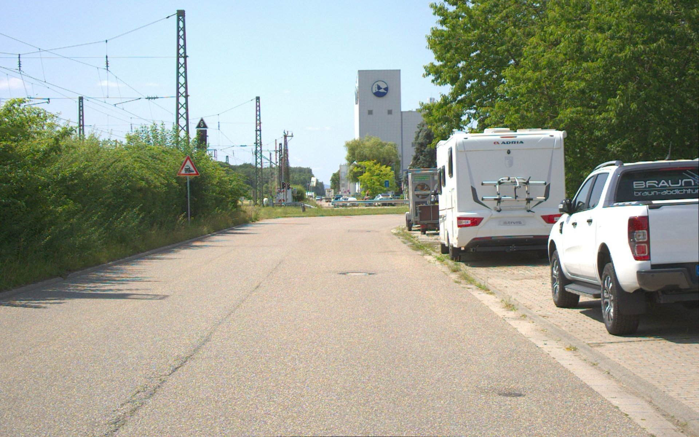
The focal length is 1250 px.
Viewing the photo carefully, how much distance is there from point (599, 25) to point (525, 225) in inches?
333

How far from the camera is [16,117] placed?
19.6 m

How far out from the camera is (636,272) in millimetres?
12329

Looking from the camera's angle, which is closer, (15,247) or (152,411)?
(152,411)

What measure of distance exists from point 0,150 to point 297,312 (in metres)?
6.01

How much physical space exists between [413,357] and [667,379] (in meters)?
2.55

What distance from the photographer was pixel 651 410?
8.91 m

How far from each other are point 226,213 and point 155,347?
37965 millimetres

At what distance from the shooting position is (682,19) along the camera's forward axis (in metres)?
30.6

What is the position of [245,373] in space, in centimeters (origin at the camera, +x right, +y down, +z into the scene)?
(-86, 134, 1060)

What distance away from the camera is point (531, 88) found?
106 ft

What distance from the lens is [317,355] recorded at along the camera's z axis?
11.7 meters

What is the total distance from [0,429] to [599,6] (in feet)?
92.2

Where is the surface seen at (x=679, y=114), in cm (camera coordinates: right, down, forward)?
(839, -248, 3145)

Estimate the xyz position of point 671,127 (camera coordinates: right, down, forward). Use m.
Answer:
(7.96, -2.12, 30.62)

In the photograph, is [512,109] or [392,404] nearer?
[392,404]

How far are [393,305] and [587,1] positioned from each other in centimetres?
1681

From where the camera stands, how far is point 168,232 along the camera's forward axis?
35.1 m

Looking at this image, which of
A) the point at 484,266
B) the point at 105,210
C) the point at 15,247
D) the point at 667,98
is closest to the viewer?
the point at 15,247

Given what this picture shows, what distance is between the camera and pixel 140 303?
17.3 m

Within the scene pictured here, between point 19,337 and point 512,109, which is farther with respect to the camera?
point 512,109

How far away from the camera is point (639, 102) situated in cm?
3042

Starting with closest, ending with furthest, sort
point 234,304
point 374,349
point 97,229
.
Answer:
point 374,349 → point 234,304 → point 97,229
